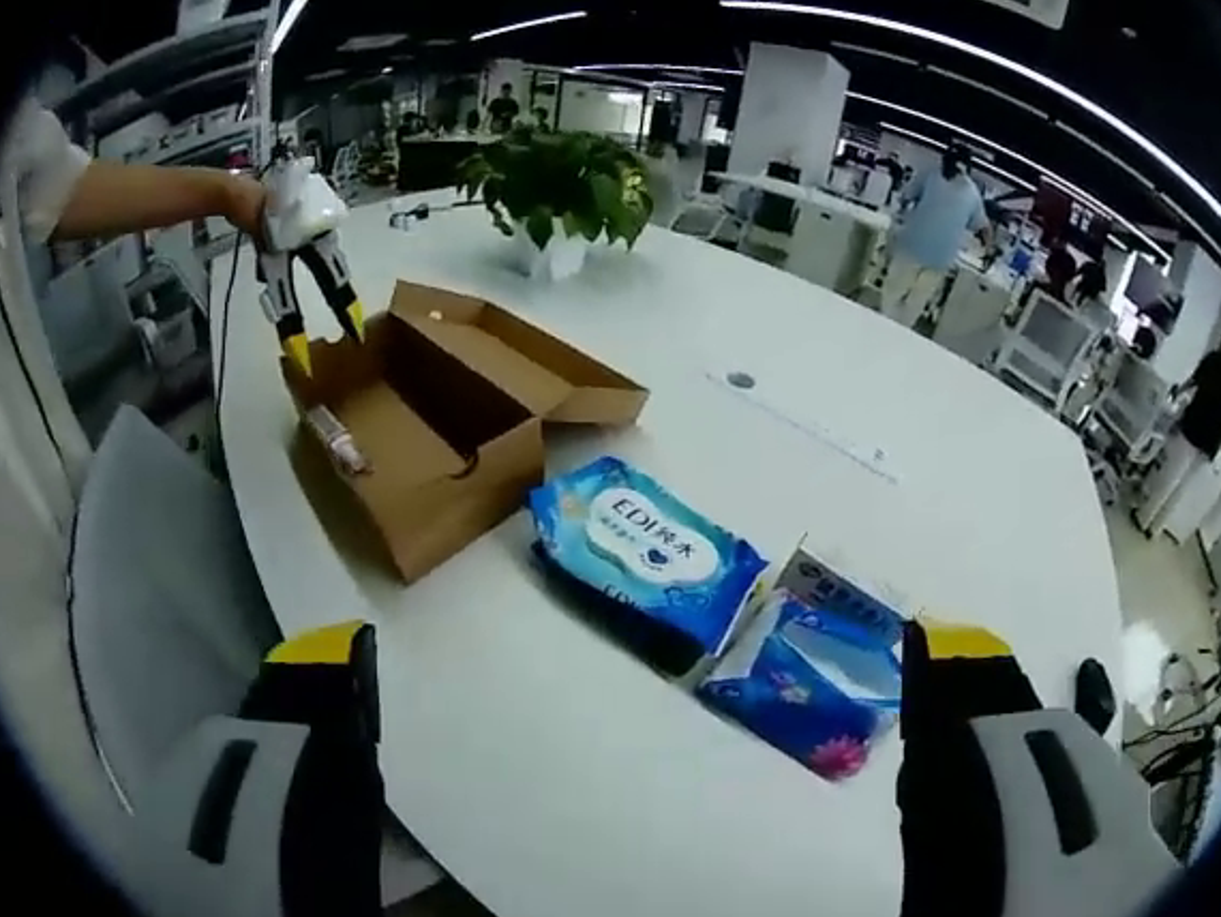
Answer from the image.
Input: Longest visible extent of the smaller blue soft pack seen at x=615, y=530 in inches? Reply in plain English.
Output: Looks like 6.9 in.
Input: distance from camera to the smaller blue soft pack seen at x=615, y=530 in inches? Reply in plain English.
Output: About 13.1 in.
Input: Please tell me the depth of the plant seen at x=581, y=181 as seen from the camera. In inches, please. Reply in plain English.
Output: That's 26.6 in.
